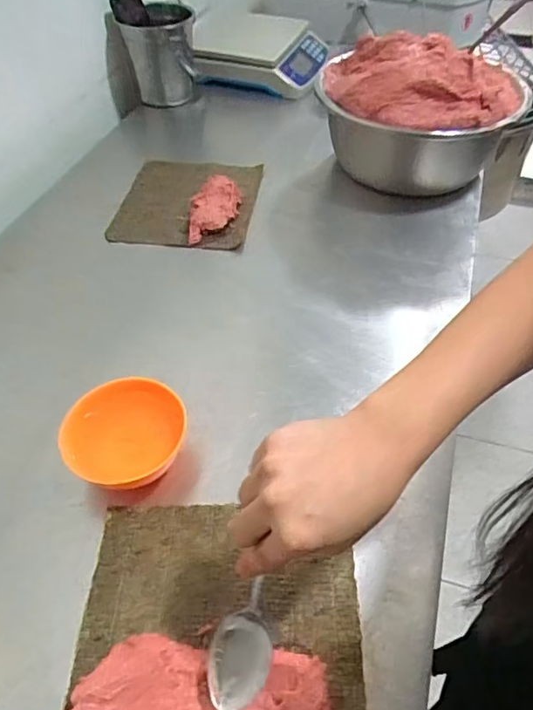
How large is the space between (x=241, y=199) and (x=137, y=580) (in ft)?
1.660

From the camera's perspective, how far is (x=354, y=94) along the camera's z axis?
0.670 metres

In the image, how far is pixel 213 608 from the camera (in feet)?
1.332

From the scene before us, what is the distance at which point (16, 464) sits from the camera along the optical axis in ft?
1.636

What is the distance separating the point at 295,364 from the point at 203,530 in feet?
0.648

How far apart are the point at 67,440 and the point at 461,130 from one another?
55.4 centimetres

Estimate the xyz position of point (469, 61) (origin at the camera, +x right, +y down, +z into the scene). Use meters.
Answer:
(0.261, -0.378, 0.676)

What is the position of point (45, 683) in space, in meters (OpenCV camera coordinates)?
(-0.151, 0.225, 0.375)

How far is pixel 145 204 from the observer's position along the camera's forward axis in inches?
29.17

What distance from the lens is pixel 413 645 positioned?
1.283ft

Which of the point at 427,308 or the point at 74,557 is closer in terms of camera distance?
the point at 74,557

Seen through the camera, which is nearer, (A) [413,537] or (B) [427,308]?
(A) [413,537]

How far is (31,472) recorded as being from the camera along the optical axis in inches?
19.46

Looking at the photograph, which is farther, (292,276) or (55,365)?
(292,276)

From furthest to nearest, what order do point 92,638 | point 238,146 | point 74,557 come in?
point 238,146 → point 74,557 → point 92,638

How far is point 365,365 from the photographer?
560 millimetres

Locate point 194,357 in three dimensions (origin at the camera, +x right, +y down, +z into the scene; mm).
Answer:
(-77, 2, 583)

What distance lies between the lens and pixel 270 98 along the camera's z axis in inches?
39.15

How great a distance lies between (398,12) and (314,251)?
0.821 meters

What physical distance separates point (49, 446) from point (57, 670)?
0.649ft

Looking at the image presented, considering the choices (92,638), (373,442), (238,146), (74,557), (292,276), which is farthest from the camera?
(238,146)

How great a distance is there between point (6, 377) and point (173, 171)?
39.4 centimetres

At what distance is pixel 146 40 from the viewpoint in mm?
862
